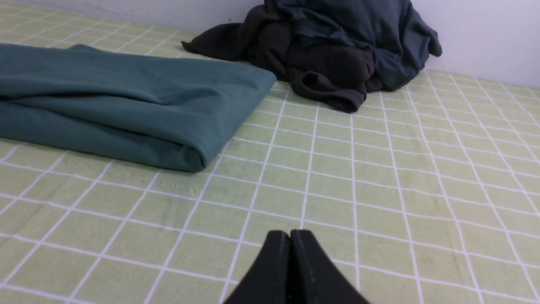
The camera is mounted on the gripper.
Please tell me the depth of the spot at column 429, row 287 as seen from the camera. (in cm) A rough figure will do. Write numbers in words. thirty-one centimetres
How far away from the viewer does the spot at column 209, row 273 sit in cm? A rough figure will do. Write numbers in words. twenty-nine centimetres
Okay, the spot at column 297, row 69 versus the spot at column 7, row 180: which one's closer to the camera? the spot at column 7, row 180
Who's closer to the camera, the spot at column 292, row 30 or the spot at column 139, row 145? the spot at column 139, row 145
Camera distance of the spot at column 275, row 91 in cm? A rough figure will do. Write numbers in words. fifty-eight centimetres
